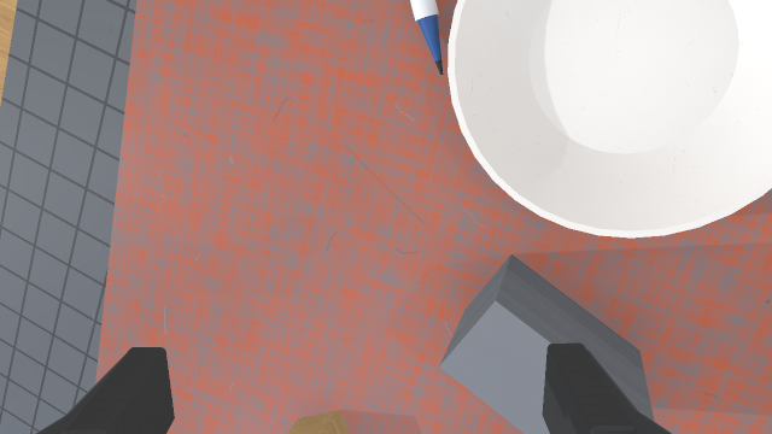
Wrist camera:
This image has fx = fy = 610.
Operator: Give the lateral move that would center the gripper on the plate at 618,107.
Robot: 105 mm right
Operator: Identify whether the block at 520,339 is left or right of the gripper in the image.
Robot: right
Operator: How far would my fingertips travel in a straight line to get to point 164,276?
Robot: 272 mm
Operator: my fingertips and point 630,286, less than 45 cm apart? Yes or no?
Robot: yes
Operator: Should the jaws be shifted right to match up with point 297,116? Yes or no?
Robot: no
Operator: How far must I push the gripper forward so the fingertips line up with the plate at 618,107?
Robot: 158 mm
